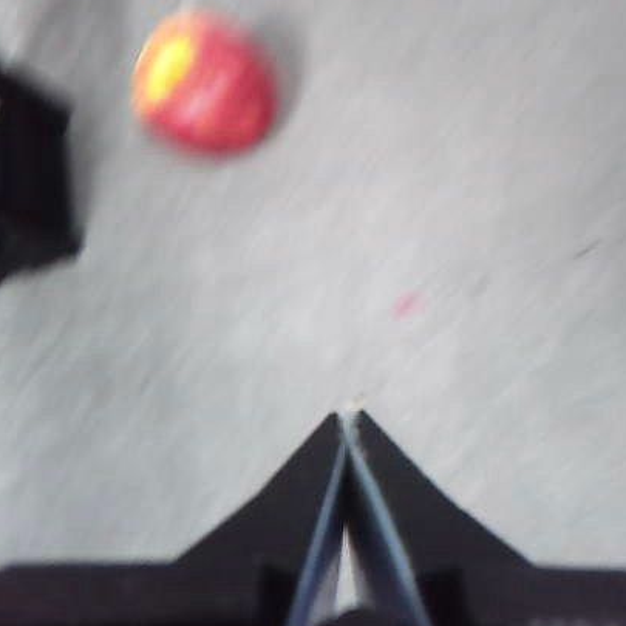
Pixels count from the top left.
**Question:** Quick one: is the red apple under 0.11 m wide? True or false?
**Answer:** True

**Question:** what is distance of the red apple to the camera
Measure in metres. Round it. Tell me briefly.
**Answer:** It's 0.36 m away.

